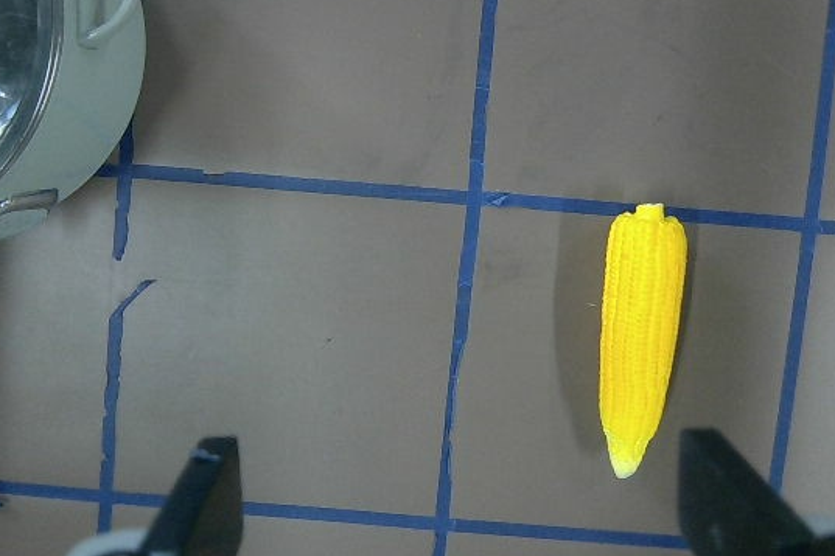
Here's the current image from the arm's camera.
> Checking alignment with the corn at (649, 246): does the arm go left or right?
Right.
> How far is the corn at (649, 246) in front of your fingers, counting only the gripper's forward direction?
29.8 centimeters.
